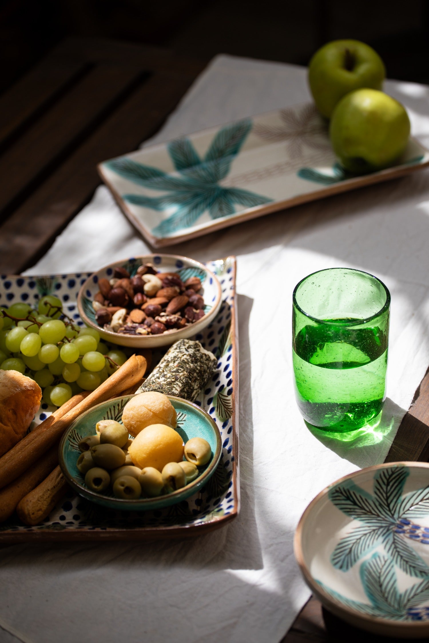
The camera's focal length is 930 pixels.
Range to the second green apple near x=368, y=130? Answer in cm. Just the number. 91.1
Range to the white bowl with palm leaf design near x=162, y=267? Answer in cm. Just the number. 83.8
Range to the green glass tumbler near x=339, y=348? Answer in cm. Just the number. 66.1
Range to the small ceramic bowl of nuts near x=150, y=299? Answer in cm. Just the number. 79.6
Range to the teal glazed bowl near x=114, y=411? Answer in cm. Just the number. 68.2
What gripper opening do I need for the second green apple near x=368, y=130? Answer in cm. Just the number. 7.8
